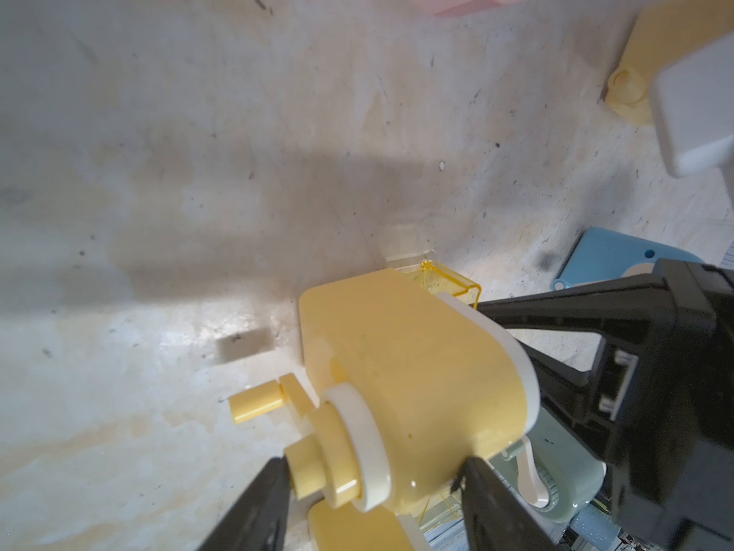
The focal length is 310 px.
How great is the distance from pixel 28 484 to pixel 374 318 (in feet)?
0.45

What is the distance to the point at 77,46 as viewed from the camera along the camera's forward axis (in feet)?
0.25

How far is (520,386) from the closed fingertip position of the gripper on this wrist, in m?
0.05

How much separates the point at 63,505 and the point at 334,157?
16.7cm

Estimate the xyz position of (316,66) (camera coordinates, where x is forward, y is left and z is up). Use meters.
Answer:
(0.106, 0.017, 0.066)

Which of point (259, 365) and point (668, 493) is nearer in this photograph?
point (668, 493)

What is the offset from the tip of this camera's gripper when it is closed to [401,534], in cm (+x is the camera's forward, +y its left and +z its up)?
(9.1, -2.3, -9.6)

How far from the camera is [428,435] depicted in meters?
0.08

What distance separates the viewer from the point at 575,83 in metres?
0.18

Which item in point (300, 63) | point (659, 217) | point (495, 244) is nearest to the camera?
point (300, 63)

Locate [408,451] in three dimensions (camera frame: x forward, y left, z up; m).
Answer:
(0.081, -0.011, -0.044)

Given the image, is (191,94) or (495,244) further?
(495,244)

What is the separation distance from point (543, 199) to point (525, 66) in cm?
7.9

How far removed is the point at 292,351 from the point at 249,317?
0.03 metres

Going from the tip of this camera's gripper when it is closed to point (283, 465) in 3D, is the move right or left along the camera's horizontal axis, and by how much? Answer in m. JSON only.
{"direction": "left", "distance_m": 0.022}

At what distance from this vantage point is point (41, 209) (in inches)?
3.28

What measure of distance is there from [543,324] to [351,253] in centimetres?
9.0

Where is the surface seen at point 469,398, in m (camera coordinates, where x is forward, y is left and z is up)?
(0.091, -0.030, -0.034)

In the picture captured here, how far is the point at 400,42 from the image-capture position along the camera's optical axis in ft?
0.39

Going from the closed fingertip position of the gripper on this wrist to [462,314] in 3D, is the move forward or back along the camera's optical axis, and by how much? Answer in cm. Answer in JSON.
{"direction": "forward", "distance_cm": 2.1}

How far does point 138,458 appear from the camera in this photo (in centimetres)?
12.5

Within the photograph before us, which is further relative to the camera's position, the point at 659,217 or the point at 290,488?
the point at 659,217

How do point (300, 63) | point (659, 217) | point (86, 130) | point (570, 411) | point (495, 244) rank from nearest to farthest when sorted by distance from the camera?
1. point (86, 130)
2. point (300, 63)
3. point (570, 411)
4. point (495, 244)
5. point (659, 217)

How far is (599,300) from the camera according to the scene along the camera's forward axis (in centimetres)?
12.8

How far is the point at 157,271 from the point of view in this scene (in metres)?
0.10

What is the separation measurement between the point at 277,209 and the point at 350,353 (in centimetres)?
5.8

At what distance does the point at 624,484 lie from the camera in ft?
0.35
